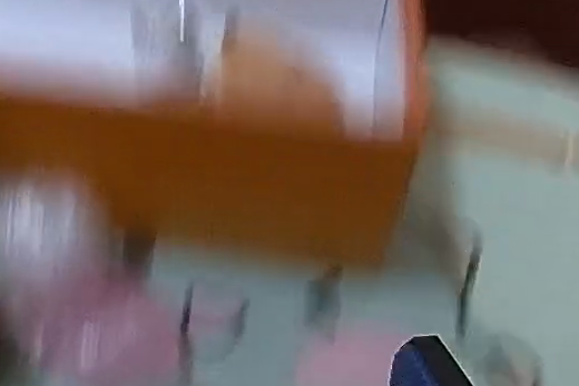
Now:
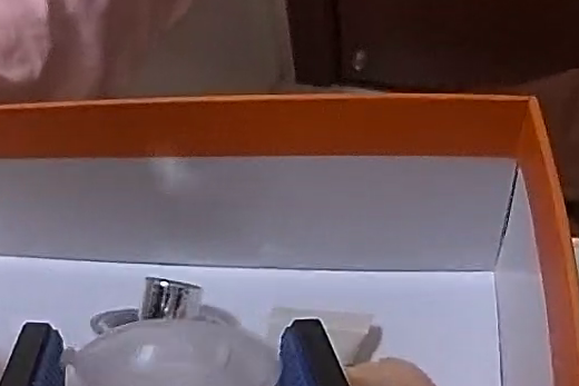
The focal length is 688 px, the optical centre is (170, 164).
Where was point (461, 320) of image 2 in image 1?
[351, 72]
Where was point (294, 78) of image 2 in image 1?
hidden
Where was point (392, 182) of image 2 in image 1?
out of view
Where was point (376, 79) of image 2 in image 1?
hidden
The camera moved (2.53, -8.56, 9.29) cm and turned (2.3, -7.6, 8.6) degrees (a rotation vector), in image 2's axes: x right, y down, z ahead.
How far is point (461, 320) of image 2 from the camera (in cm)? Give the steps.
Same point in image 1: (351, 72)
Lens distortion: too large to triangulate
Depth ~ 17.8 cm
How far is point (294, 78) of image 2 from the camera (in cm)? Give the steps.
Same point in image 1: hidden, so can't triangulate
Depth ~ 105.7 cm
